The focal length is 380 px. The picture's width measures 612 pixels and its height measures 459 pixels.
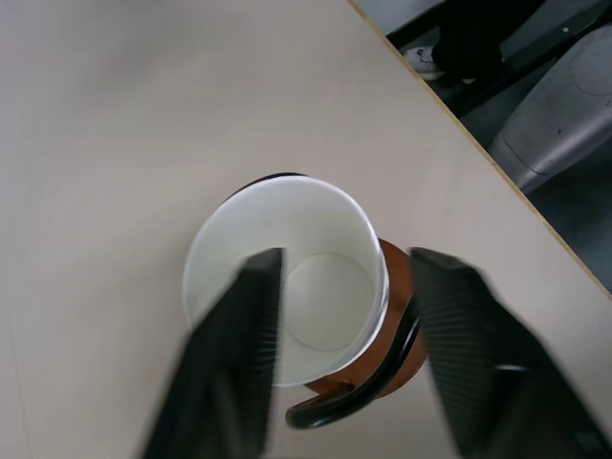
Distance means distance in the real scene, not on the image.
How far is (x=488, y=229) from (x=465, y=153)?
0.055m

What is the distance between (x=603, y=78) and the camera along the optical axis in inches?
13.78

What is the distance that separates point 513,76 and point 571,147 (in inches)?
24.49

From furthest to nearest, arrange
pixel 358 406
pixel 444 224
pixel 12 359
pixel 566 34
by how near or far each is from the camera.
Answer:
pixel 566 34 > pixel 12 359 > pixel 444 224 > pixel 358 406

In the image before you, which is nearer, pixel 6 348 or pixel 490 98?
pixel 6 348

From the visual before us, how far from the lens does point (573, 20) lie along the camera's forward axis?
882 mm

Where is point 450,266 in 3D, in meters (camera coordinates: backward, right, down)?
(-0.084, 0.032, 0.008)

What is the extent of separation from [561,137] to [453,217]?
0.233 metres

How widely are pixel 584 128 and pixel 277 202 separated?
369mm

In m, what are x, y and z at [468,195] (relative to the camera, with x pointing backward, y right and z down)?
(-0.245, 0.106, -0.023)

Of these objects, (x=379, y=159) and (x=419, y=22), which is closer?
(x=379, y=159)

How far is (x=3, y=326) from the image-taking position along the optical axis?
1.032ft

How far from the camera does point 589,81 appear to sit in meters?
0.356

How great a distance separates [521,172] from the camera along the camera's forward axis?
0.452 m

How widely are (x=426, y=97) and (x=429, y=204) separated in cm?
8.2

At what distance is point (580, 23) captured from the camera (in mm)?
874

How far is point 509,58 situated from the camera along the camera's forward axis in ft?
2.953

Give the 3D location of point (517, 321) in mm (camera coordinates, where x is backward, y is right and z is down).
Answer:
(-72, 41, 18)

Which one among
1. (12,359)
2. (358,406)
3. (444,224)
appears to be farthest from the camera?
(12,359)

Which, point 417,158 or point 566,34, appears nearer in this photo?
point 417,158

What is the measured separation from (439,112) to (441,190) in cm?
5.9

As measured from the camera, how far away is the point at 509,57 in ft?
2.960

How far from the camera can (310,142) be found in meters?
0.282
